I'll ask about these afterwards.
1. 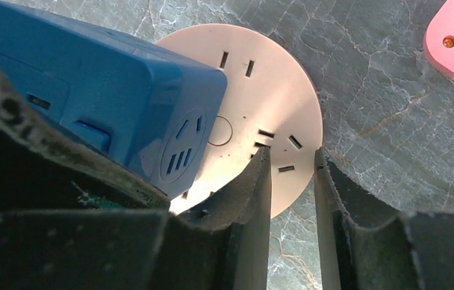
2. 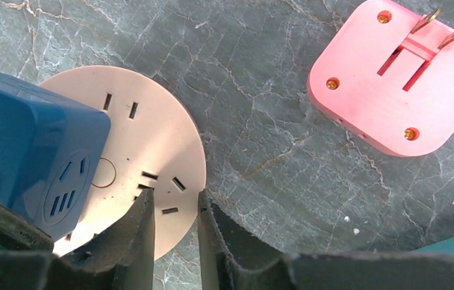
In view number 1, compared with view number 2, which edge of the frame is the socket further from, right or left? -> left
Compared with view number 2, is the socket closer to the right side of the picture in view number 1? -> yes
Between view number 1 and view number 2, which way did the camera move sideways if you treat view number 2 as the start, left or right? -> left
